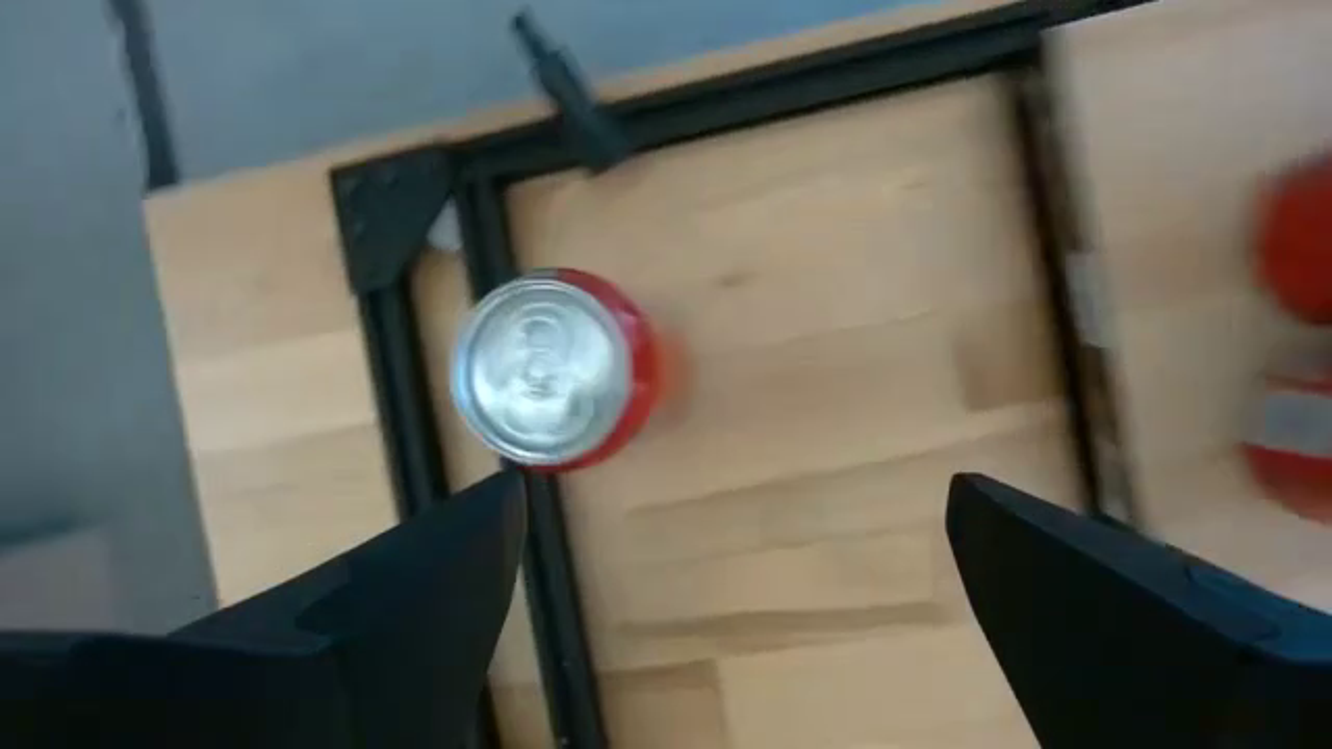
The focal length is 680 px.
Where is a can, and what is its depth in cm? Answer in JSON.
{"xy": [556, 377], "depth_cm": 19.7}
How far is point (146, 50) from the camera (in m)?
1.165
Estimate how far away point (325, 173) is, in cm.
33.5
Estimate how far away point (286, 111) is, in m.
1.119
